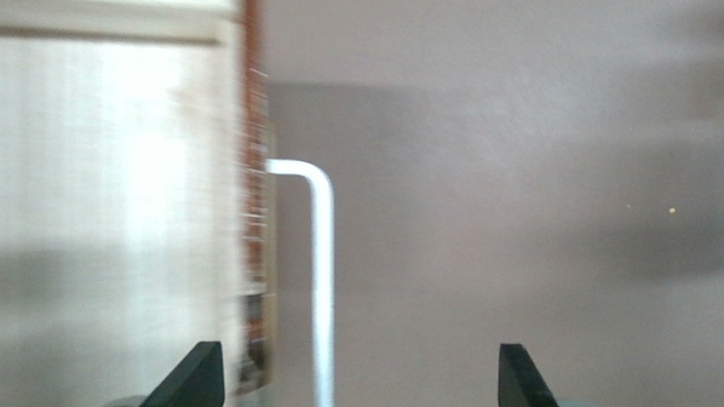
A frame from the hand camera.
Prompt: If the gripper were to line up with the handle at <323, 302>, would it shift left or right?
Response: Confirmed: left.

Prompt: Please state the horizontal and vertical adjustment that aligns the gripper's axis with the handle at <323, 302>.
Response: Go 46 mm left and 48 mm down.

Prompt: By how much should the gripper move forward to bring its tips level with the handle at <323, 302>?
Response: About 223 mm, forward only.

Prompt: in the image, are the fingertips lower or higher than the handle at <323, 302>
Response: The fingertips are lower in the image.

